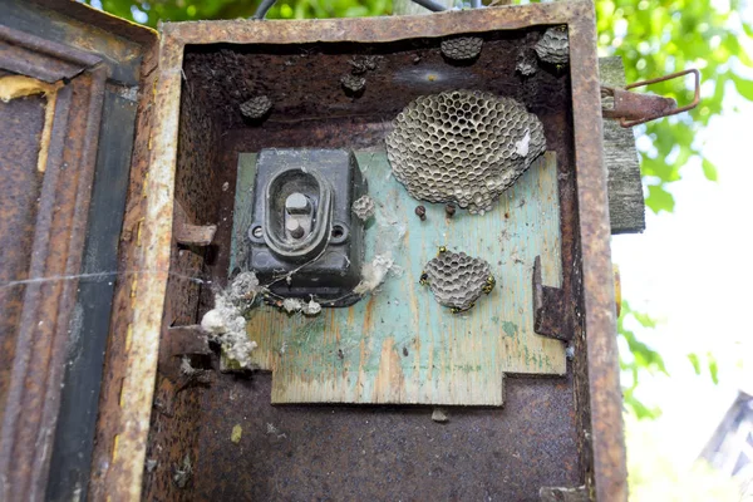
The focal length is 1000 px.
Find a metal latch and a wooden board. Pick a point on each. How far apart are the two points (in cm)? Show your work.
Metal latch: at (645, 102), depth: about 61.1 cm
Wooden board: at (409, 311), depth: about 64.0 cm
Gap in the image plane: about 19.4 cm
Depth gap = 64.0 - 61.1 = 2.9 cm
Distance = sqrt(gap in the image plane^2 + depth gap^2) = sqrt(19.4^2 + 2.9^2) = 19.6 cm
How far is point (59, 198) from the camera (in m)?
0.528
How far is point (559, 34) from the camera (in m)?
0.574
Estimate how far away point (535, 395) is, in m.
0.623
